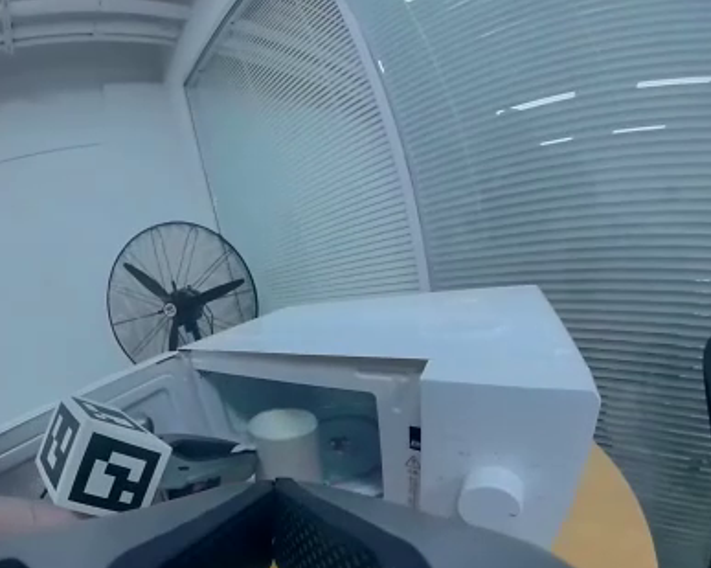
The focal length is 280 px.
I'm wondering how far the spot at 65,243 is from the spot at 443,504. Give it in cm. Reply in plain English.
About 172.8 cm, straight-line.
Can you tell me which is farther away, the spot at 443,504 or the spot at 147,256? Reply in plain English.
The more distant is the spot at 147,256.
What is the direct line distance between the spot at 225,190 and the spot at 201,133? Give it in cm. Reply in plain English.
Roughly 40.6 cm.
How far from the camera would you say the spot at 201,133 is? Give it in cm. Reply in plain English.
About 133.4 cm.
